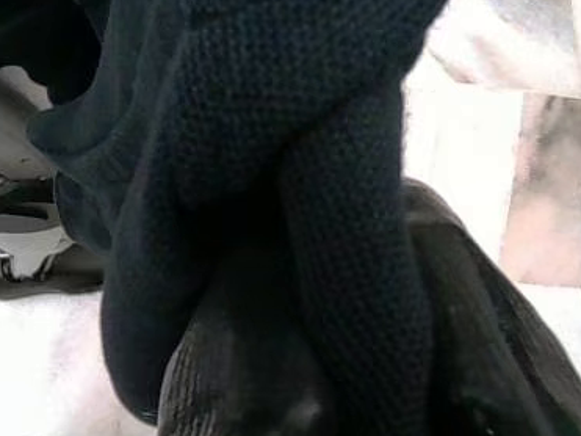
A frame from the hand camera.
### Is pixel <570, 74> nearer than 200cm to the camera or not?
yes

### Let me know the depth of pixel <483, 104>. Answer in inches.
It's about 36.9in away.

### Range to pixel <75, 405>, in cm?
The camera is 72.6cm from pixel <75, 405>.

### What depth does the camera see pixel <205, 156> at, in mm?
It's about 61mm away.

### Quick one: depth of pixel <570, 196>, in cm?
That's 90.2cm.

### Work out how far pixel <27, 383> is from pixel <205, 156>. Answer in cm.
The distance is about 76.2cm.

